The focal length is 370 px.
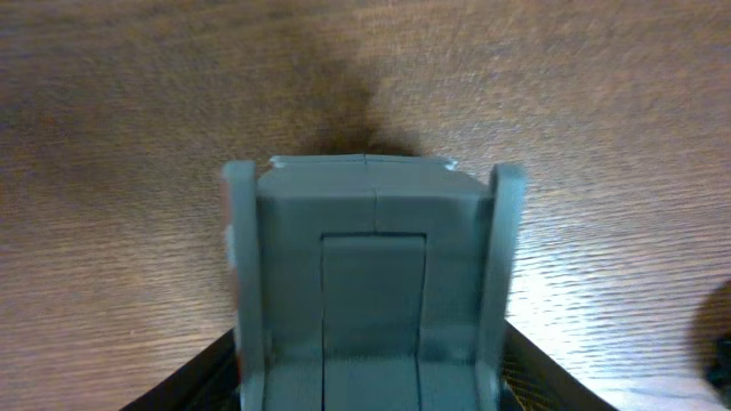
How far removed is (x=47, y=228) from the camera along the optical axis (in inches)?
4.76

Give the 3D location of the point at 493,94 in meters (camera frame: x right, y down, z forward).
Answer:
(0.042, -0.035, 0.118)

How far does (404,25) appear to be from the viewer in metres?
0.111

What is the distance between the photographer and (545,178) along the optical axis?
0.126m

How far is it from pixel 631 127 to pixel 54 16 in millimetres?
181

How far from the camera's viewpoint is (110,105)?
0.112 meters

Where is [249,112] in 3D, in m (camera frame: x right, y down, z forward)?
(-0.035, -0.029, 0.115)

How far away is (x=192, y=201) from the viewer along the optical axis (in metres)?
0.121

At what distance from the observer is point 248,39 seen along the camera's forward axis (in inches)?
4.31

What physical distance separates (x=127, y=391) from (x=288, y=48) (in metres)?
0.138

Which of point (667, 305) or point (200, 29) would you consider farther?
point (667, 305)

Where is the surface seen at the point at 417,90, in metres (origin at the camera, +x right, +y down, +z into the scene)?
(0.017, -0.036, 0.116)

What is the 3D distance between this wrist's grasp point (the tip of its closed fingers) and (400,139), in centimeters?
6.2

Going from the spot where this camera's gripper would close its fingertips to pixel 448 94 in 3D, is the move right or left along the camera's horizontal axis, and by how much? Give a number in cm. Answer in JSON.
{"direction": "right", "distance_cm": 2.7}

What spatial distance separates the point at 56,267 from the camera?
4.90 inches

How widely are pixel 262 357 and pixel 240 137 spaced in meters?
0.072

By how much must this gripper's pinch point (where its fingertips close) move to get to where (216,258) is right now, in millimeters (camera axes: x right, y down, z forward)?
(-50, -16, 32)

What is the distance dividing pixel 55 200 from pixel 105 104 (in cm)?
3.7

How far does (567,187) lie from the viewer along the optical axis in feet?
0.418

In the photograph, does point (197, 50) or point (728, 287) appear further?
point (728, 287)

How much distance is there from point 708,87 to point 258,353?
0.158m

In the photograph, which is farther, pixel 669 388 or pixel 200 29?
pixel 669 388

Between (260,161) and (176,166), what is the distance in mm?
27

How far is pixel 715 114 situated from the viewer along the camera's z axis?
0.124 m

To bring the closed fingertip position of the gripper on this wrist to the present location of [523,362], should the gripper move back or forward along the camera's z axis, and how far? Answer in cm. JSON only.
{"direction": "back", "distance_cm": 2.2}
